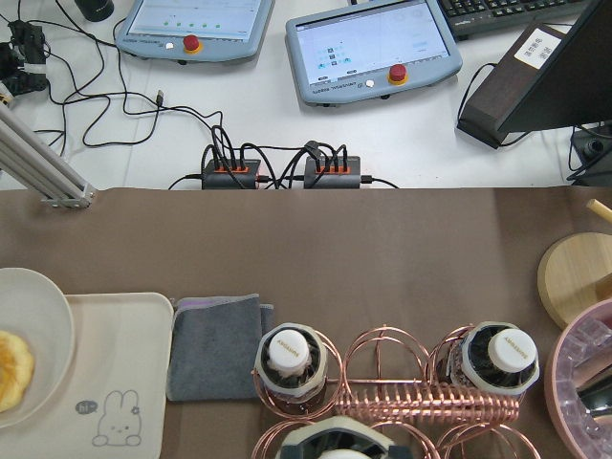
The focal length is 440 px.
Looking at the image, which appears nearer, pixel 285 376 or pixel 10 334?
pixel 285 376

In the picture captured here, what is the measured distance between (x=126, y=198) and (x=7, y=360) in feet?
0.84

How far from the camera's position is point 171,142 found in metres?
0.82

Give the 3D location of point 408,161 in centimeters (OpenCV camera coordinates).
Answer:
(17.4, -11.5, 75.9)

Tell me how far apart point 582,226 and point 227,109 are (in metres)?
0.61

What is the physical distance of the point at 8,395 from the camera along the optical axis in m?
0.52

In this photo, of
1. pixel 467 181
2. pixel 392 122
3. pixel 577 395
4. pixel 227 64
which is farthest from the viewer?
pixel 227 64

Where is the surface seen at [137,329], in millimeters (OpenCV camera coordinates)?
(-220, 131, 573)

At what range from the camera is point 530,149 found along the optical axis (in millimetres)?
749

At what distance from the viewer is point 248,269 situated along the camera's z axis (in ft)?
1.96

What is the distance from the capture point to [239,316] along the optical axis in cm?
56.2

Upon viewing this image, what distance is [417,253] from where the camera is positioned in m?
0.59

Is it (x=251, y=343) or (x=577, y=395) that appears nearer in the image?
(x=577, y=395)

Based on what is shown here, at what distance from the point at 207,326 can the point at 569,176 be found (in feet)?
2.02

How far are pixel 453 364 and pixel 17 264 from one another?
590 mm

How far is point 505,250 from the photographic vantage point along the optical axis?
58.0cm

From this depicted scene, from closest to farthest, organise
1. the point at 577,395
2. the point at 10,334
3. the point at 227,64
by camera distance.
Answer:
the point at 577,395 < the point at 10,334 < the point at 227,64

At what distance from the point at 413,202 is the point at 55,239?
0.51m

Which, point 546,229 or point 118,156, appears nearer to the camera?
point 546,229

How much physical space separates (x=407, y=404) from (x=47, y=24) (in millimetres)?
1064

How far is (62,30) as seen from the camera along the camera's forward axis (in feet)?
3.14

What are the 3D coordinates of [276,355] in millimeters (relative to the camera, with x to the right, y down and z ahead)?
(-24, 102, 356)

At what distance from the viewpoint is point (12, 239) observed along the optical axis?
0.64m
